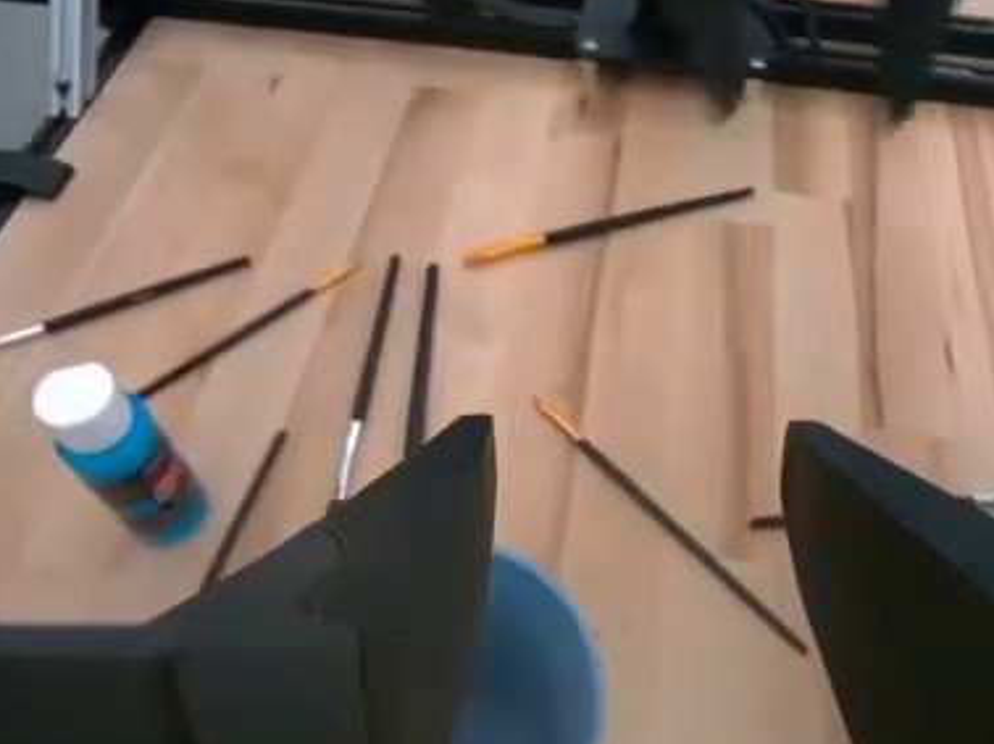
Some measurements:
<question>Please estimate how far the blue cup seen at column 529, row 726 lies ahead of the gripper tips along its pointing axis.</question>
<answer>about 15.1 cm</answer>
<question>Which way and how far, horizontally and vertically, to line the fingers up with the blue cup seen at column 529, row 726?</question>
<answer>left 2.7 cm, down 19.8 cm</answer>
